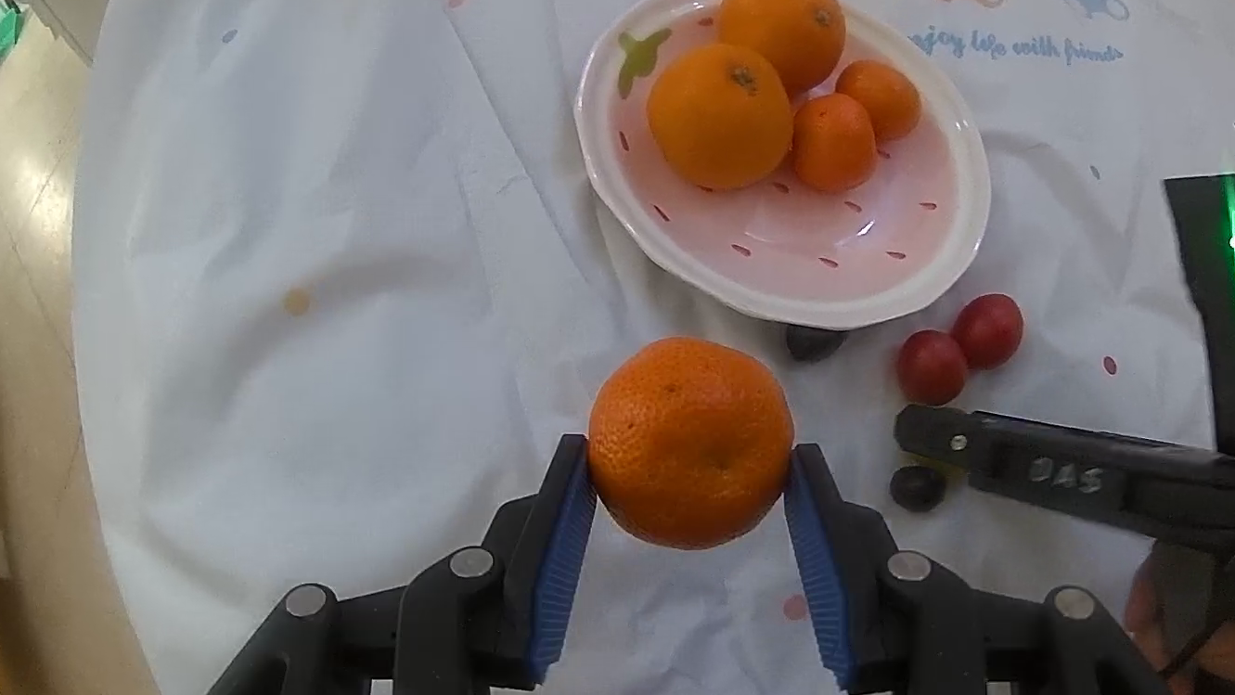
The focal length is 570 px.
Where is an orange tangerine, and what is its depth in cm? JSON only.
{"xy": [690, 444], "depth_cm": 10.2}
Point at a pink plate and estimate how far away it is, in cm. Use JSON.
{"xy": [871, 265], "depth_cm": 24.4}
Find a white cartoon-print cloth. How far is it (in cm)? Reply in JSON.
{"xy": [361, 182], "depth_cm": 19.7}
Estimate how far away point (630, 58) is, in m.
0.246
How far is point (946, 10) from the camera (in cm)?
30.3
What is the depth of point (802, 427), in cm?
21.9
